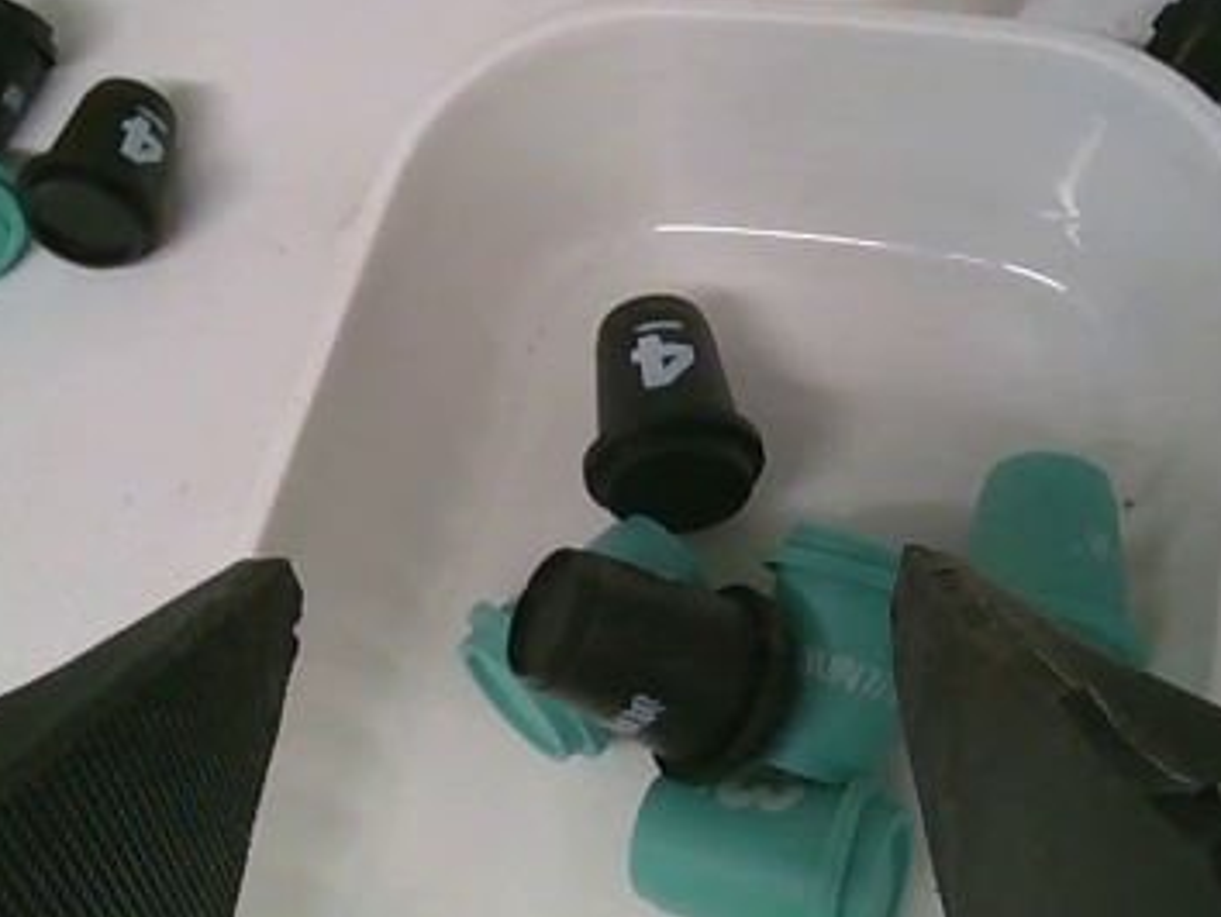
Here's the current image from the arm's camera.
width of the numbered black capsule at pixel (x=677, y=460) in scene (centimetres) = 3
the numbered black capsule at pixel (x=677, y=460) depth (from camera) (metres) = 0.27
